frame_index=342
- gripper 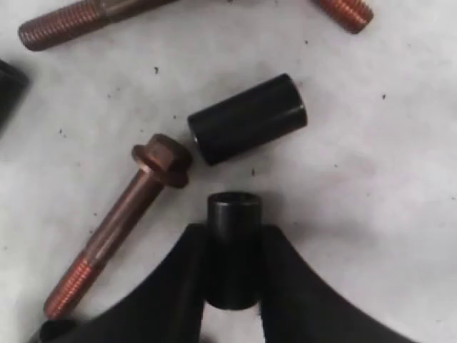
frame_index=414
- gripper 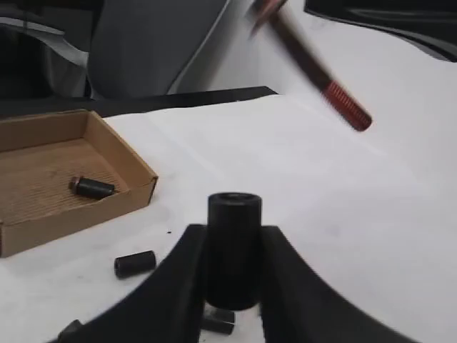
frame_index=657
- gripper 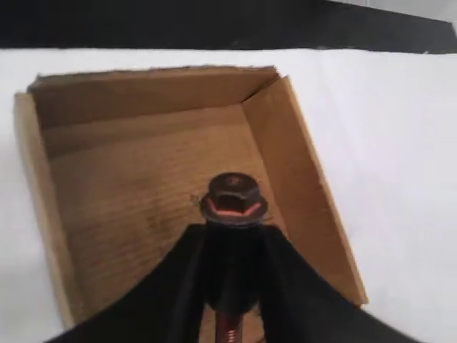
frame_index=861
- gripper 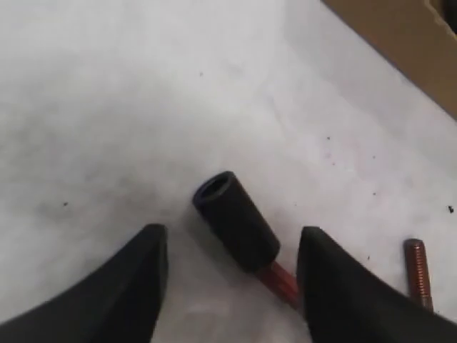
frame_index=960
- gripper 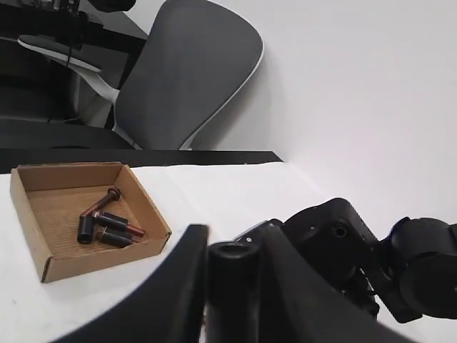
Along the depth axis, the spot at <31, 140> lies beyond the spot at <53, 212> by 56.6 centimeters.
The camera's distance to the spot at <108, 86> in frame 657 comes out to 16.7 centimeters.
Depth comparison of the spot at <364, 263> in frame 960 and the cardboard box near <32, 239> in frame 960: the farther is the cardboard box near <32, 239> in frame 960.
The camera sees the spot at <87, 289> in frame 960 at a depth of 39.6 centimeters.
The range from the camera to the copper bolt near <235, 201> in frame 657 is 9.5 centimeters.
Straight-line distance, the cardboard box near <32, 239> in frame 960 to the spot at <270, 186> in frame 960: 49.7 centimeters.
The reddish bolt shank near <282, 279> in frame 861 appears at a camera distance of 14.0 centimeters.
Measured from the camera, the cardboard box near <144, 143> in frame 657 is 20.7 centimeters away.
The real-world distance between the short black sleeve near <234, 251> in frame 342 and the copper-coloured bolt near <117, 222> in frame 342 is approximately 4.0 centimeters.
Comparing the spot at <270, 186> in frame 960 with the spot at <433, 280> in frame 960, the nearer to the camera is the spot at <433, 280> in frame 960.
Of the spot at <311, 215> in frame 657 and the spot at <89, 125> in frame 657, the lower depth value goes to the spot at <89, 125> in frame 657.
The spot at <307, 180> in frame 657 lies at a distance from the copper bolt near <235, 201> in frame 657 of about 13.4 centimeters.
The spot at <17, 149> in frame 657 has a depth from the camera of 17.0 centimeters.
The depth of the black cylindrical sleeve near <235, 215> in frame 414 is 9.6 centimeters.
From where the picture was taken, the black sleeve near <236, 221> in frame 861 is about 11.8 centimeters away.
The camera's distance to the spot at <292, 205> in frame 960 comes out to 75.1 centimeters.
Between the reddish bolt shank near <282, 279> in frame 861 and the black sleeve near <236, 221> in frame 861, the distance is 4.0 centimeters.
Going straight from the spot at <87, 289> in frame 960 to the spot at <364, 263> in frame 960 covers 29.5 centimeters.
